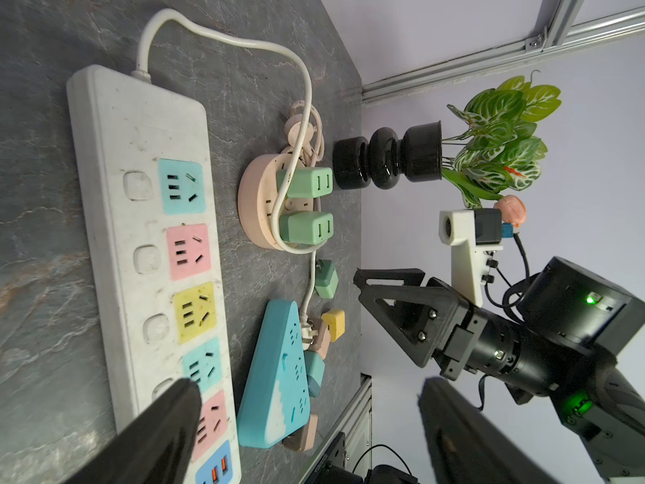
### With +z pointing forward from the camera, does the teal plug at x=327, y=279 have the lesser z coordinate compared with the power strip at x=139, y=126?
no

### If a depth cutoff kept only the closer of the teal plug and the power strip, would the teal plug be cut out?
yes

### To help a person at the camera spot the teal plug, should I tell them it's left or right of the power strip?
right

### If this picture were rotated 90 degrees counterclockwise, which of the teal plug or the power strip would be further left?
the power strip

### From the camera's view, to sweep the power strip away from the gripper, do you sweep to the right?
no

